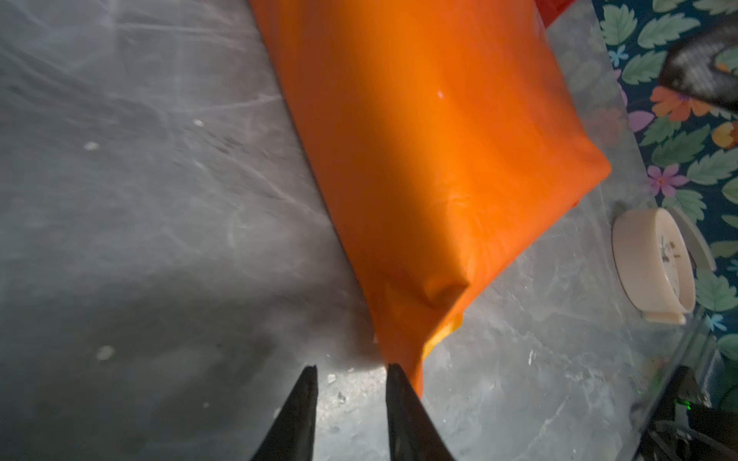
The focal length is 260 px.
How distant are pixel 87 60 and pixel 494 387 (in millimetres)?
284

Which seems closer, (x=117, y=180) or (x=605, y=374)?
(x=117, y=180)

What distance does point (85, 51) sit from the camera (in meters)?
0.106

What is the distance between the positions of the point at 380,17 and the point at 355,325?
12.9cm

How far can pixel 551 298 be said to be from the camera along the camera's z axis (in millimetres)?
245

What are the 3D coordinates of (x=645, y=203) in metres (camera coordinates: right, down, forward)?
(0.507, -0.051, 0.447)

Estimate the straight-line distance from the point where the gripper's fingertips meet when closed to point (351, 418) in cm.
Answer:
5.3

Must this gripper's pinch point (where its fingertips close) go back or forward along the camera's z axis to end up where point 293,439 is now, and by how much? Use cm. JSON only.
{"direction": "back", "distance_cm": 2.8}

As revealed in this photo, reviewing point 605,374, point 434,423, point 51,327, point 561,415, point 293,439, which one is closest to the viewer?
point 293,439

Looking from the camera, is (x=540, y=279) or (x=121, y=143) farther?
(x=540, y=279)

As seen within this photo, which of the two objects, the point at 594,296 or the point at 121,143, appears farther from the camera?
the point at 594,296

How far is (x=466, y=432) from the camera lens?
16.6 cm

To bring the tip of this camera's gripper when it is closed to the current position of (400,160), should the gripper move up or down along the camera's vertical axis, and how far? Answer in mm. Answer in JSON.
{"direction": "up", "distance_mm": 76}

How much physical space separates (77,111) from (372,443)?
0.192 metres

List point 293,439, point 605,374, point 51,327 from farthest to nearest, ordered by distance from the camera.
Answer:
point 605,374 → point 51,327 → point 293,439

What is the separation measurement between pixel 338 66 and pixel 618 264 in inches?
16.89

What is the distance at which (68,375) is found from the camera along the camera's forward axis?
8.7 centimetres

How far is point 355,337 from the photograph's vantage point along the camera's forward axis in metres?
0.141

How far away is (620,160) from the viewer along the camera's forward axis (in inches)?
16.68

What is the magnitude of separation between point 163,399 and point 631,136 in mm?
746

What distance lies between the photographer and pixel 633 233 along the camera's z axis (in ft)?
1.070

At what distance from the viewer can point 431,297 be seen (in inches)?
3.76

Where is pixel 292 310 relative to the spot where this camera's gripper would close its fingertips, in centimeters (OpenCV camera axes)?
(-3.0, -1.6, 3.3)

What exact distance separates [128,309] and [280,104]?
0.114 metres

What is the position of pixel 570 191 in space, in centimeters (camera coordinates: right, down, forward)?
(10.9, -2.0, 12.9)

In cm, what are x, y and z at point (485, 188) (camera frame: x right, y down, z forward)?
(5.0, -1.6, 9.7)

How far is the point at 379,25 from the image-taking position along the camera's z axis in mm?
90
